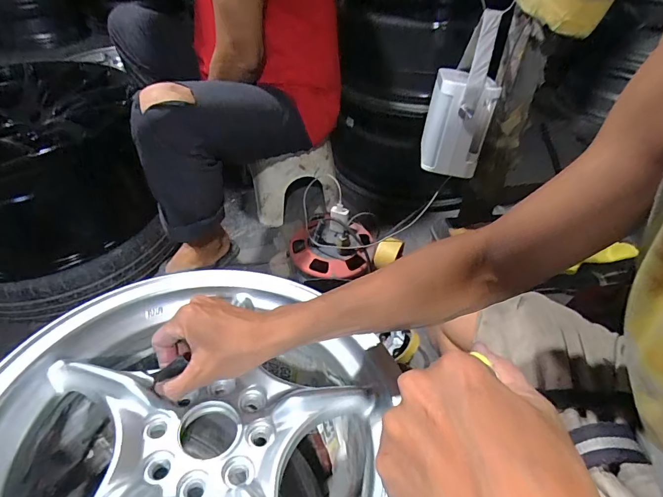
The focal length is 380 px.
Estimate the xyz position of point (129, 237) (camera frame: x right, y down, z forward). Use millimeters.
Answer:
(-446, -24, 833)

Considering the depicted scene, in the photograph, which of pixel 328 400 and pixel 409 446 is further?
pixel 328 400

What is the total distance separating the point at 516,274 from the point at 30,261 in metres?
0.847

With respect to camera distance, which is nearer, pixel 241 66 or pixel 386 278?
pixel 386 278

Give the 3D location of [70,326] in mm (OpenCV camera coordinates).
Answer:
(-285, 85, 413)

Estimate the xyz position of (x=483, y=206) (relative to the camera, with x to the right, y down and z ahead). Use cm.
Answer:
(34.1, -9.5, 84.9)

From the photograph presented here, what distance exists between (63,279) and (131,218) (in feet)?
0.580

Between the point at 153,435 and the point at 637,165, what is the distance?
0.469 m

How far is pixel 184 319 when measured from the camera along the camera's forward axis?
0.365 meters

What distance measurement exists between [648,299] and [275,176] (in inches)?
33.12

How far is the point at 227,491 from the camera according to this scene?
32.9 cm

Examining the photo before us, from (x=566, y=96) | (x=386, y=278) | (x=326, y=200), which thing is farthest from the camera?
(x=566, y=96)

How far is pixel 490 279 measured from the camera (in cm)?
38.3

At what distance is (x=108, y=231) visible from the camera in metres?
0.801

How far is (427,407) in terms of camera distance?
0.177m

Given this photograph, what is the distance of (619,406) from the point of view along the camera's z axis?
1.280 feet

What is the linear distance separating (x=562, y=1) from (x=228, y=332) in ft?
2.060

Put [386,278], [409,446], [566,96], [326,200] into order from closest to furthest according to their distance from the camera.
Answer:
[409,446] < [386,278] < [326,200] < [566,96]

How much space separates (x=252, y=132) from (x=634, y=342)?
2.126 ft

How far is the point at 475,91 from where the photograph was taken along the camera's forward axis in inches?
24.46

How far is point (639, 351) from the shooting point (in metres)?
0.298

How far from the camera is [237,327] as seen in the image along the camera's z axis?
36.4 centimetres

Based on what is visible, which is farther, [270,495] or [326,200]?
[326,200]
